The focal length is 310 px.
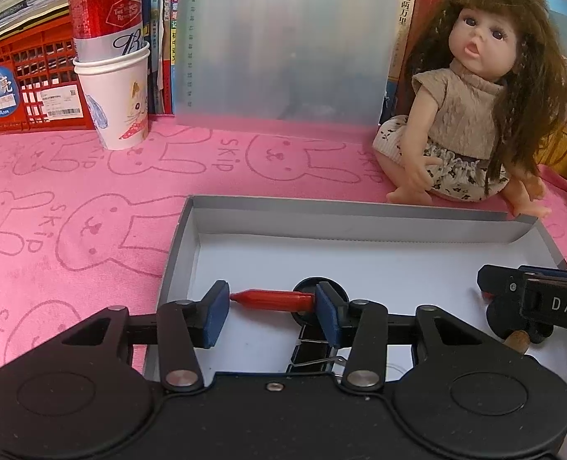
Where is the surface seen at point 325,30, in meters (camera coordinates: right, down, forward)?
(0.045, -0.205, 0.270)

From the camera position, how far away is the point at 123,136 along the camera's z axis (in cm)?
26.6

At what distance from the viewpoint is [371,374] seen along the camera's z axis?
6.2cm

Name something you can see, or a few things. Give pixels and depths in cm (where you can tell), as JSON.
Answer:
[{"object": "shallow grey box", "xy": [359, 212], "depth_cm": 20.1}, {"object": "black binder clip", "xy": [313, 357], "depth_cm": 14.7}, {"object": "doll", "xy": [471, 119], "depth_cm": 23.7}, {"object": "red can", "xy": [107, 14], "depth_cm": 17.0}, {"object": "translucent sheet", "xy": [284, 40], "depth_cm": 27.8}, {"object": "red crate", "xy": [7, 90]}]

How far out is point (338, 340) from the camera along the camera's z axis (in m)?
0.099

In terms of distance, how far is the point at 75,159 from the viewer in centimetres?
25.8

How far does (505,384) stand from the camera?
1.96 inches

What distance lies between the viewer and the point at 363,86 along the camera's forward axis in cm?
30.4

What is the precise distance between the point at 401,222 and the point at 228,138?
7.45 inches

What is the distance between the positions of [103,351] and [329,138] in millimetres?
298

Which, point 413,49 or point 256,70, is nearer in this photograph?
point 413,49

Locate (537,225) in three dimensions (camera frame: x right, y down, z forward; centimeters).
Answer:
(23.8, -0.1, 21.7)

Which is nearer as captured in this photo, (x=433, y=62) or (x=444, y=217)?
(x=444, y=217)

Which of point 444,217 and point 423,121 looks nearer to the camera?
point 444,217

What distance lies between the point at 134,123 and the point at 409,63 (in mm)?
286

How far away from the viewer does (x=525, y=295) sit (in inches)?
4.81

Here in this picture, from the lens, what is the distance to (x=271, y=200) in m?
0.192
